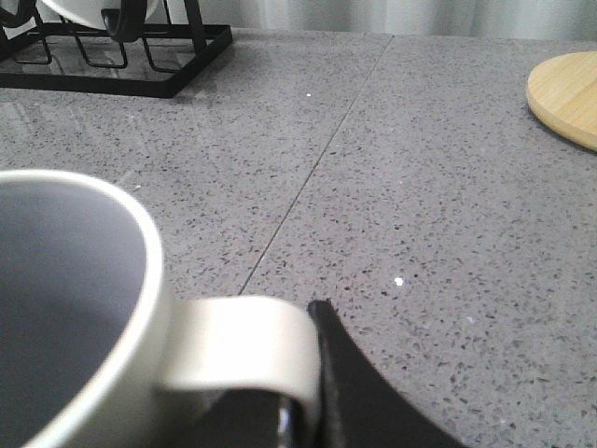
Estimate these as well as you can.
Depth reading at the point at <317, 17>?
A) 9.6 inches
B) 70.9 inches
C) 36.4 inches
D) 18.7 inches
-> D
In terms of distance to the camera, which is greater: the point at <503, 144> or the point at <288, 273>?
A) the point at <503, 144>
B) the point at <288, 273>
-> A
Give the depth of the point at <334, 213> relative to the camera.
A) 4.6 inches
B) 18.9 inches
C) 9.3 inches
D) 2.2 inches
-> C
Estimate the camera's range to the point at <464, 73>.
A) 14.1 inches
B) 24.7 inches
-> A
